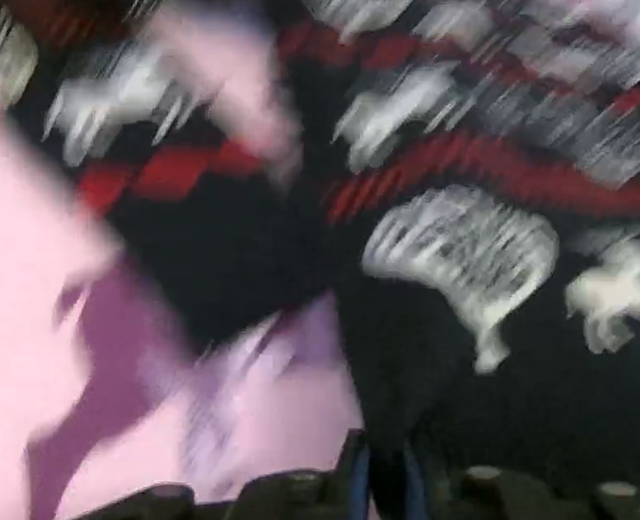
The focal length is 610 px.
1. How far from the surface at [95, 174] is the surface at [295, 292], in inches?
3.4 in.
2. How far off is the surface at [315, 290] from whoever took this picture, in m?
0.215 m.
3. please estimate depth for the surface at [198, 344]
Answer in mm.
191 mm.
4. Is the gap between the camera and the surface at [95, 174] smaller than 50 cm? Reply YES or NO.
YES.
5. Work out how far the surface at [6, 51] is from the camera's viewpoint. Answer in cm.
22.8 cm.
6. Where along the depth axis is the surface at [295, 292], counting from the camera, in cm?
21.2 cm.
